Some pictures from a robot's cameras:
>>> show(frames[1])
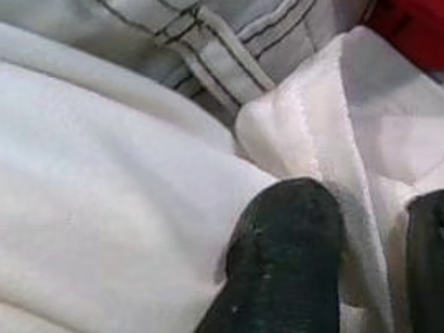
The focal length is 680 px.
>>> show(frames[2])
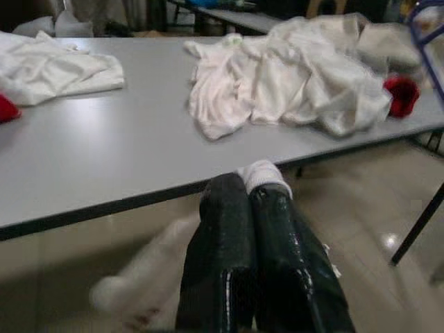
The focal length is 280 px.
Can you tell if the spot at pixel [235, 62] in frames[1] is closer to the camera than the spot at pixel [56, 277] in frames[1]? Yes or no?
No.
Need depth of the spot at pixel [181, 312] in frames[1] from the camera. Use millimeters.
87
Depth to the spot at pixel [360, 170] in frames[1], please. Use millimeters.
102
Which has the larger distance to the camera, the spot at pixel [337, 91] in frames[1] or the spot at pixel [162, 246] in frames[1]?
spot at pixel [337, 91] in frames[1]
